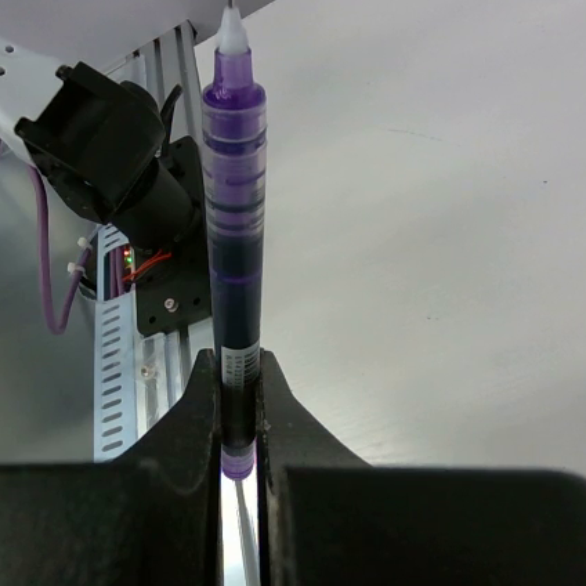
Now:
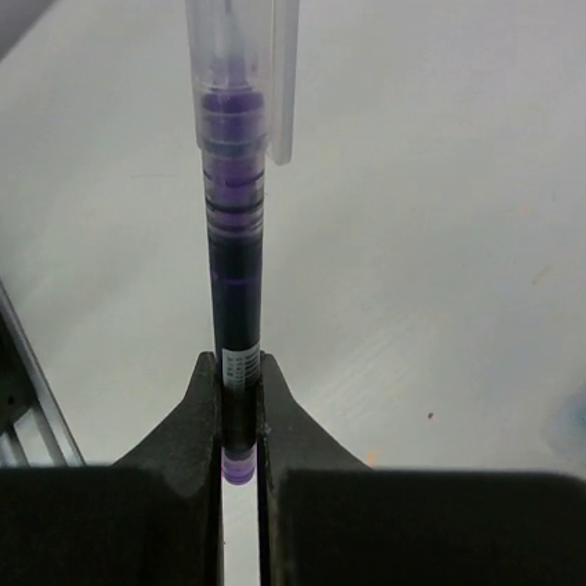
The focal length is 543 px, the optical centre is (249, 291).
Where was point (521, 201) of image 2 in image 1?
out of view
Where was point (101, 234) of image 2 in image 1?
[340, 174]
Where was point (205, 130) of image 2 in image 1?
moved
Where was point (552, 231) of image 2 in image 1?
out of view
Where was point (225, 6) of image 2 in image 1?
moved
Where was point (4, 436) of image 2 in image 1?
[175, 333]
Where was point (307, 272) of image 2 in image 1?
[577, 274]
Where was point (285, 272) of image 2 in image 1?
[548, 267]
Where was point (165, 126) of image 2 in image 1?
[443, 88]
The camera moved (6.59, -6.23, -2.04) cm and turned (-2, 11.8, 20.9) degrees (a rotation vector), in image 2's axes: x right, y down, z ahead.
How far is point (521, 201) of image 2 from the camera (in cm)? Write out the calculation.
In image 1: out of view, so can't triangulate
Depth ≈ 30.8 cm
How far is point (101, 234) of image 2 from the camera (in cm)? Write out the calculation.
In image 1: (340, 174)
Lens distortion: small
Corrected for the turn = (340, 174) rotated by (2, -11.8, -20.9) degrees = (179, 150)
Shift in y = 150 - 234 = -84 px
Pixels from centre = 150 - 291 = -141 px
Depth = (focal length × move down - pixels from centre × move ahead) / shift = (543 × (-6.23) - (-141) × (-2.04)) / (-84) = (-3382.89 - 287.64) / (-84) = -3670.53 / (-84) = 43.7 cm
